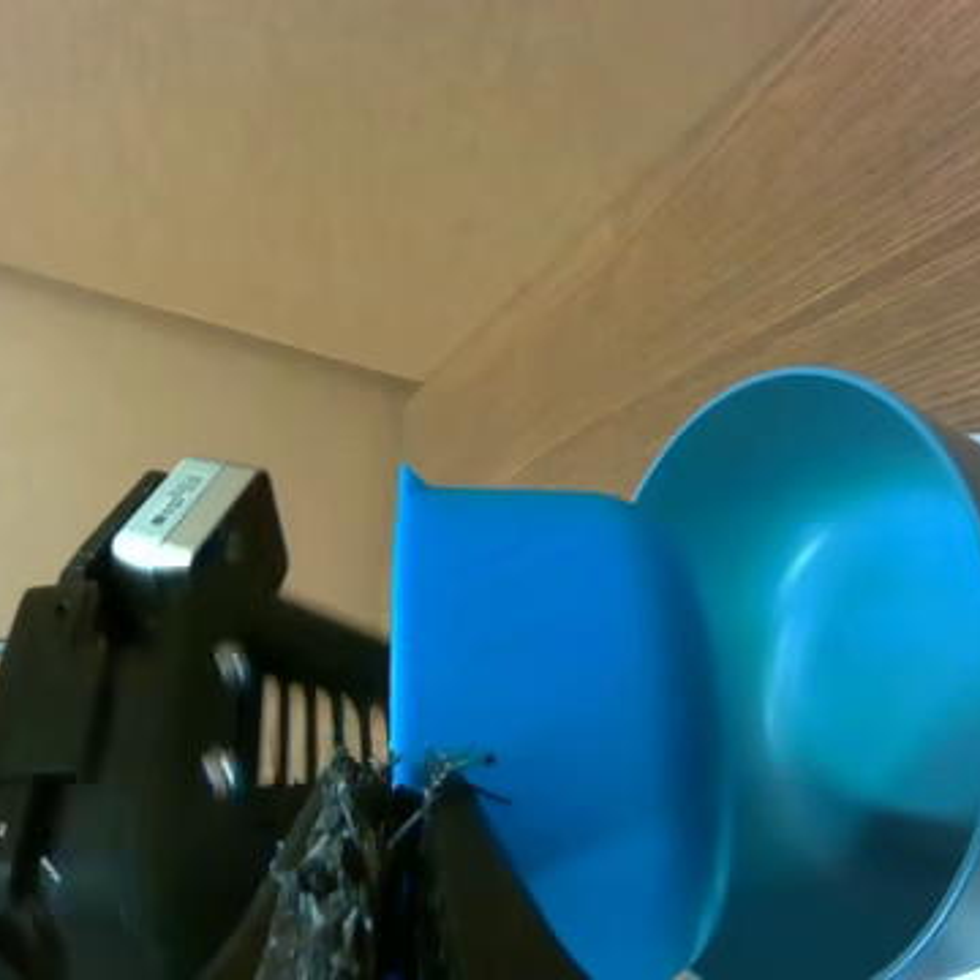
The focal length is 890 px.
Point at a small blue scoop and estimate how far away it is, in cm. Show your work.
Position in the image: (553, 671)
Edge pixels: (393, 724), (714, 724)
Size in pixels = 714 - 393 = 321 px
Real size ≈ 4.2 cm
Depth = focal length · real size / size in pixels = 890 · 4.2 / 321 = 11.6 cm
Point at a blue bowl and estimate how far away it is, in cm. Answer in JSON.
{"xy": [924, 711], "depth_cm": 25.4}
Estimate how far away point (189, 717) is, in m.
0.149
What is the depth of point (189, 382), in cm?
98.1
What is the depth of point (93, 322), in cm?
96.5
